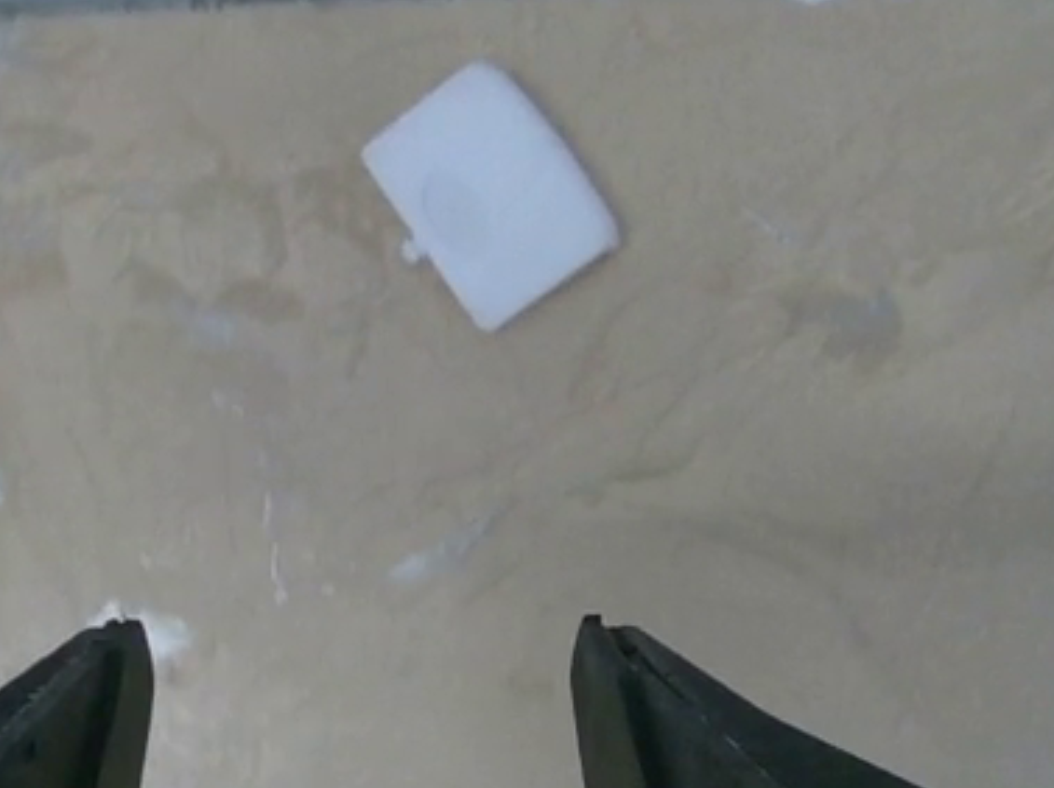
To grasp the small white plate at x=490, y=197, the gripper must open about 1.5 in.
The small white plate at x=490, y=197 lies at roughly 9.8 in from the camera.
